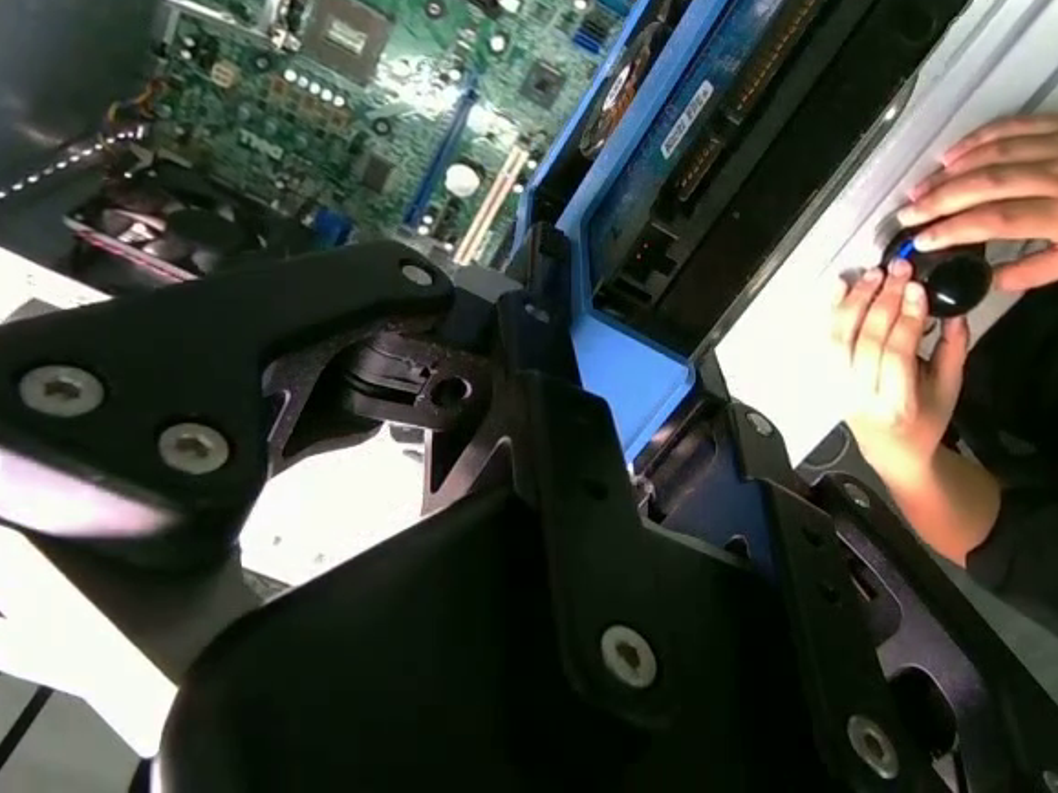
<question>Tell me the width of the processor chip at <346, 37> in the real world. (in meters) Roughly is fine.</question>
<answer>0.04 m</answer>
